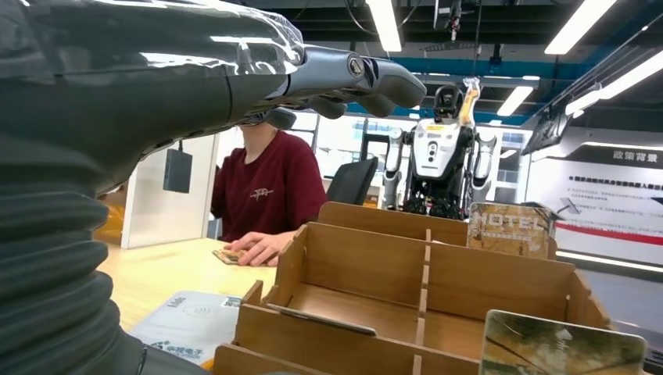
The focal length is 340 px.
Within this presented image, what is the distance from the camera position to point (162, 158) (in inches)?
23.09

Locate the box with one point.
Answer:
(376, 273)

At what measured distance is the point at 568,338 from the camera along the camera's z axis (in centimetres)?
9.9

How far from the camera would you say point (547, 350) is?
0.101 meters

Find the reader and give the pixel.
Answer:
(192, 316)
